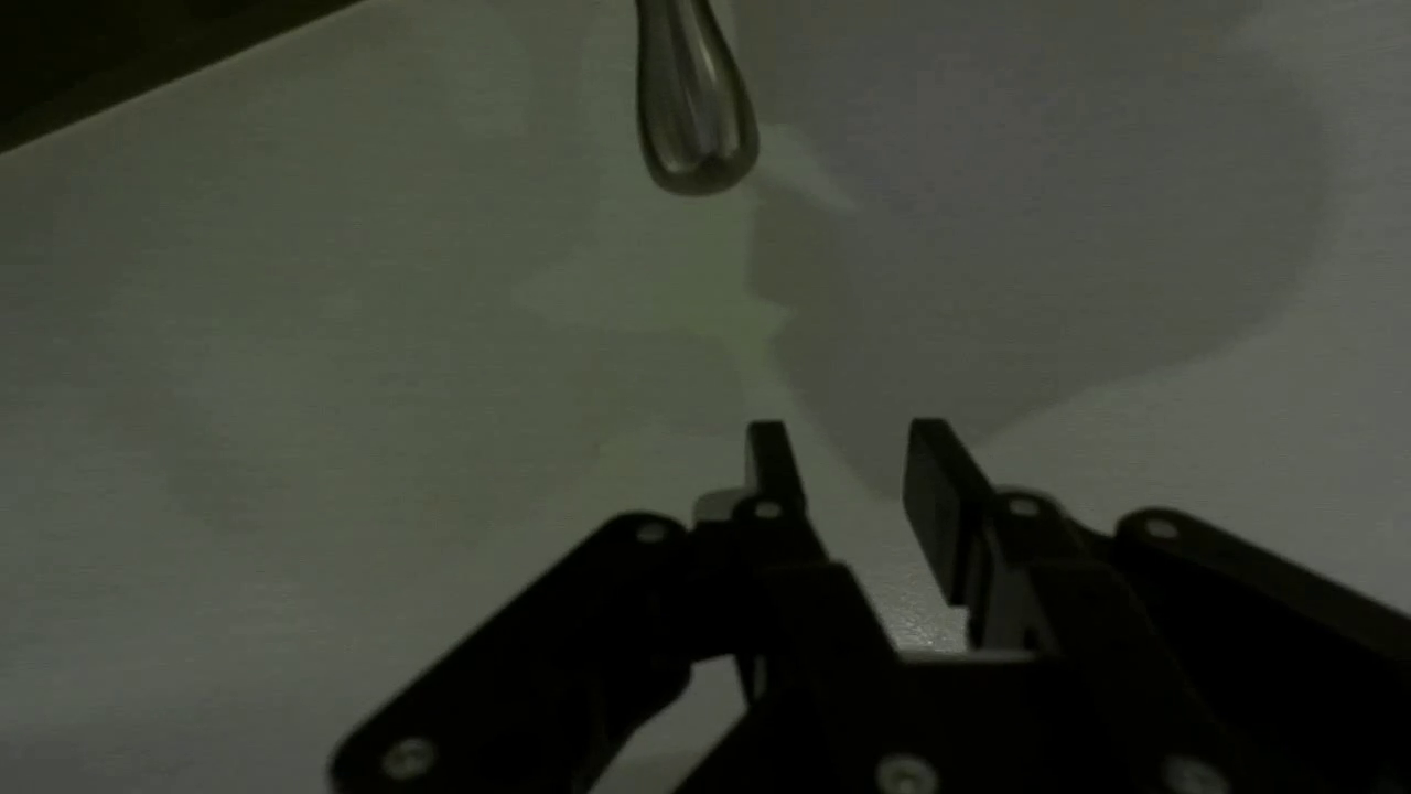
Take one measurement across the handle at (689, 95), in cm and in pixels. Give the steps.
True size ~ 2.5 cm
Edges: (637, 102), (745, 88)
Apparent size = sqrt((745 - 637)**2 + (102 - 88)**2) = 109 px
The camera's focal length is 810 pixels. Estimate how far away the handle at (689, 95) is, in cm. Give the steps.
Depth = focal length * true size / apparent size = 810 * 2.5 / 109 = 18.6 cm
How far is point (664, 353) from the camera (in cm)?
33.0
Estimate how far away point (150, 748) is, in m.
0.410
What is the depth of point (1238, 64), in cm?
28.1
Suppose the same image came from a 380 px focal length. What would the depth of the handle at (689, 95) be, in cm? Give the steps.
Depth = focal length * true size / apparent size = 380 * 2.5 / 109 = 8.7 cm
